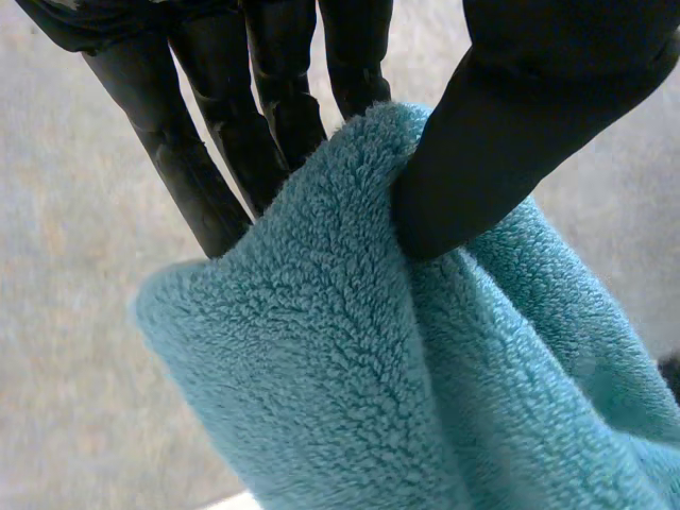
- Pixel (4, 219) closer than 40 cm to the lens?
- No.
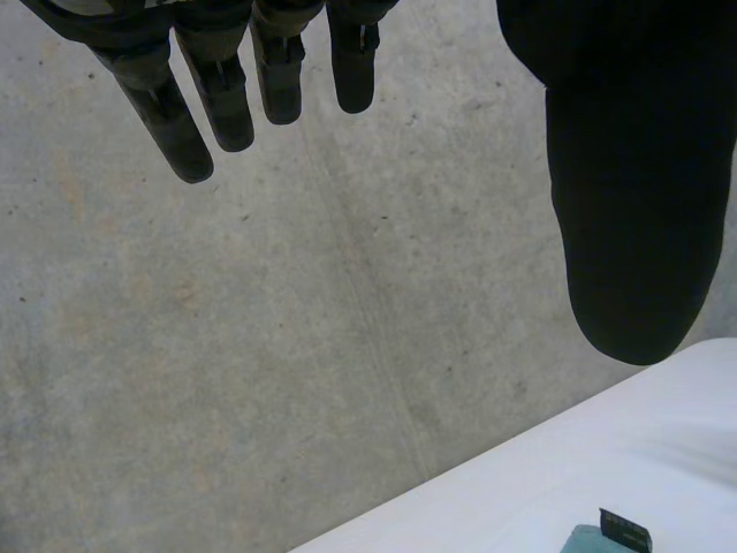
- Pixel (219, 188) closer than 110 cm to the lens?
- Yes.
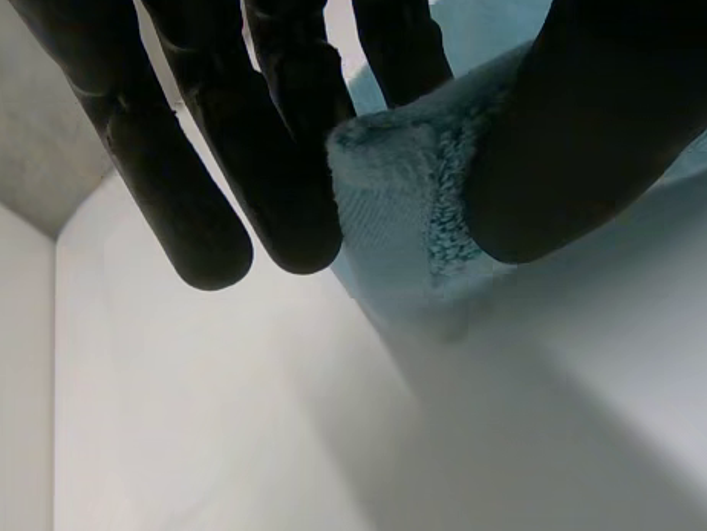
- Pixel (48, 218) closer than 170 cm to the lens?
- Yes.
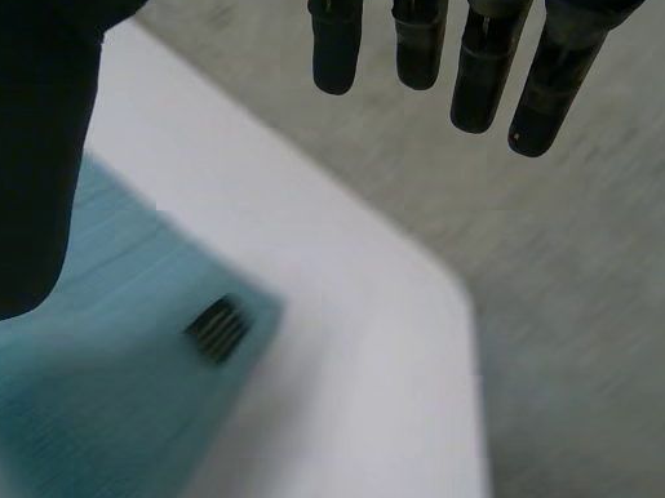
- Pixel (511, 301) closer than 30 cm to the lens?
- No.
